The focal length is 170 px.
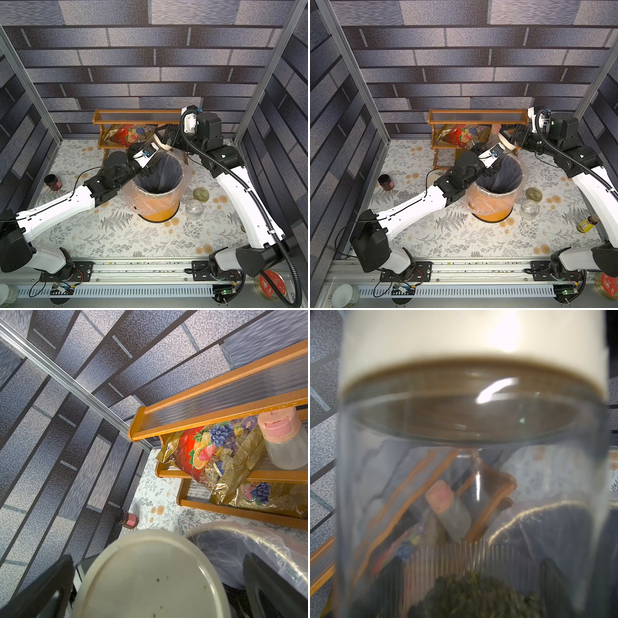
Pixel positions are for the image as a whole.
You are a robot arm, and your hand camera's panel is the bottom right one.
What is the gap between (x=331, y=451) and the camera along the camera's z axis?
0.41 meters

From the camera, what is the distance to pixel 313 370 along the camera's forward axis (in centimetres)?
37.6

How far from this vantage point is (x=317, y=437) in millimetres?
390

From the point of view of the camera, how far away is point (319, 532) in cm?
41.1

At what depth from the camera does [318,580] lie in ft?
0.81

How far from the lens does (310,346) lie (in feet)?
1.21

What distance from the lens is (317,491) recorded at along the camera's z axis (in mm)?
399

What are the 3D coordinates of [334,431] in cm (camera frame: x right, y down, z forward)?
(-30.1, -7.1, 40.7)

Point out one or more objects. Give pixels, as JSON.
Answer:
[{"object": "clear jar", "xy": [472, 484]}]

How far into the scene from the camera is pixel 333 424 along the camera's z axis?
404 millimetres
